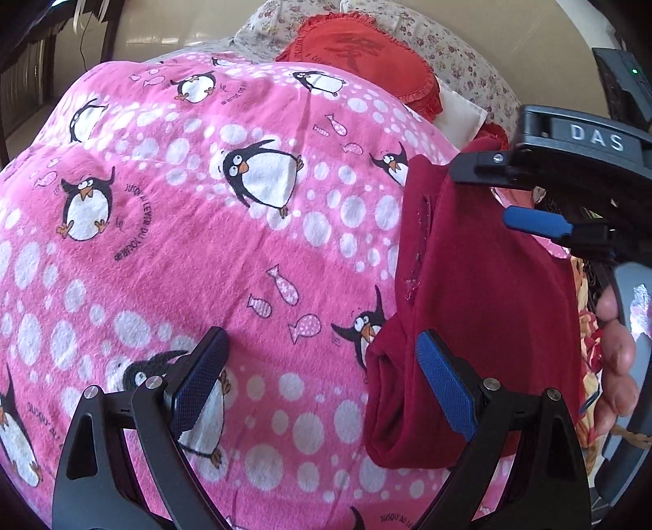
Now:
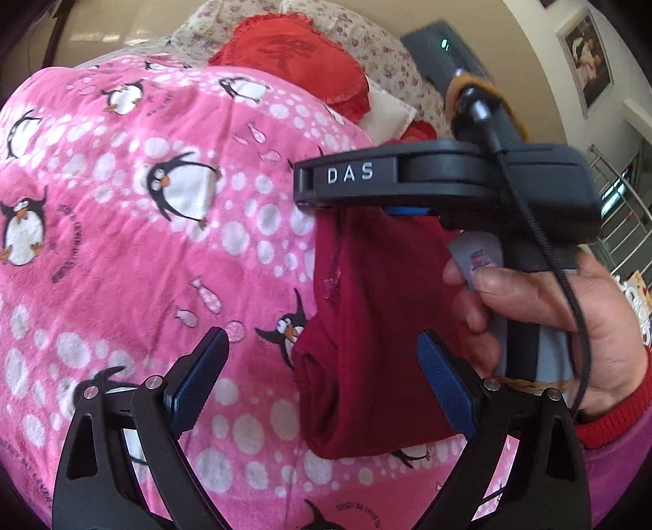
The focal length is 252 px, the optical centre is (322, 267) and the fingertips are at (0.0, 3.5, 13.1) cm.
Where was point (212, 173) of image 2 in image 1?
[293, 161]
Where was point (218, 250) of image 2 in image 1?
[298, 240]
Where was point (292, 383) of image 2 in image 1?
[362, 385]
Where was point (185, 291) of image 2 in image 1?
[261, 279]
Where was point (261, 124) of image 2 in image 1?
[340, 116]
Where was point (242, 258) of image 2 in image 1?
[324, 250]
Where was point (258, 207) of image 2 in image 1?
[342, 199]
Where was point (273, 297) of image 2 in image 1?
[353, 293]
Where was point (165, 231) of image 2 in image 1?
[242, 217]
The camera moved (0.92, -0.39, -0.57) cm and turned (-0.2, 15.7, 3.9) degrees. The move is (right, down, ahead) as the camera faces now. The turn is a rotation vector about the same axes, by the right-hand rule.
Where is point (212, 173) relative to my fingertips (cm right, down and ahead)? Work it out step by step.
Match in image 1: (293, 161)
Lens distortion: too large to triangulate
Depth ≈ 14.7 cm
Right of the camera ≈ -7.3 cm
Down from the camera ≈ -6.2 cm
Offset = (right, down, depth) - fingertips = (-7.3, -6.2, 14.7) - (0.0, 3.5, 13.1) = (-7.3, -9.7, 1.6) cm
Would the fingertips close on that exact spot? no
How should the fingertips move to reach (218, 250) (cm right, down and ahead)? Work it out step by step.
Match in image 1: (298, 240)
Lens distortion: small
With the camera's turn undone = (298, 240) rotated by (0.2, -15.7, -3.9) degrees = (223, 242)
Disparity in y = 242 - 250 = -8 px, too small to triangulate
Depth ≈ 14.3 cm
Right of the camera ≈ -6.3 cm
Down from the camera ≈ -1.0 cm
Offset = (right, down, depth) - fingertips = (-6.3, -1.0, 14.3) - (0.0, 3.5, 13.1) = (-6.3, -4.5, 1.2) cm
Would the fingertips close on that exact spot? no
